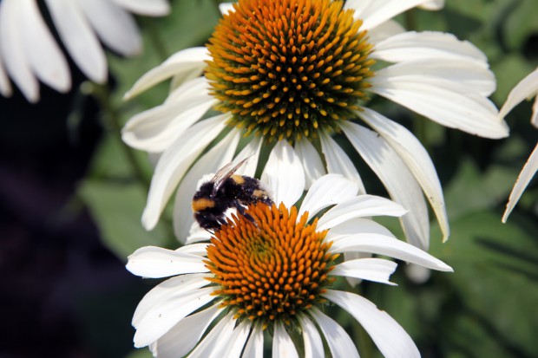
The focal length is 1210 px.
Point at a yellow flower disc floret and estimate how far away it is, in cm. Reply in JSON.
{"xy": [269, 263], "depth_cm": 24.7}
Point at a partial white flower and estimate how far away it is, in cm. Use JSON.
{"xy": [275, 277], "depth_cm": 24.6}
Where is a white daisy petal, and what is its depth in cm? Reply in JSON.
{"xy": [442, 102], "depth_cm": 26.8}
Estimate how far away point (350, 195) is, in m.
0.25
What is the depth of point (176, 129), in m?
0.29
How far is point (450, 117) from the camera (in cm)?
26.5
